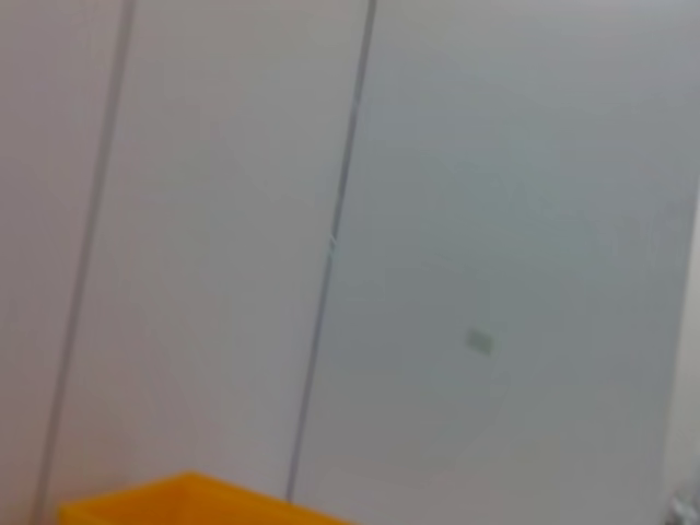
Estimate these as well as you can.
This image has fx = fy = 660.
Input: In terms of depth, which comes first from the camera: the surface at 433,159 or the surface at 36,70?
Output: surface at 36,70
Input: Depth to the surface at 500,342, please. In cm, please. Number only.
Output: 76.0
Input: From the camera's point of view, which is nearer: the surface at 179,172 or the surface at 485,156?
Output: surface at 179,172
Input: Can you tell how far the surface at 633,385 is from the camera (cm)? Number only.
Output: 70.8
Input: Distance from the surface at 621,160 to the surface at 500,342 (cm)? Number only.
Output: 24.4
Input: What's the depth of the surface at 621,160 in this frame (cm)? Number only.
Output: 74.7
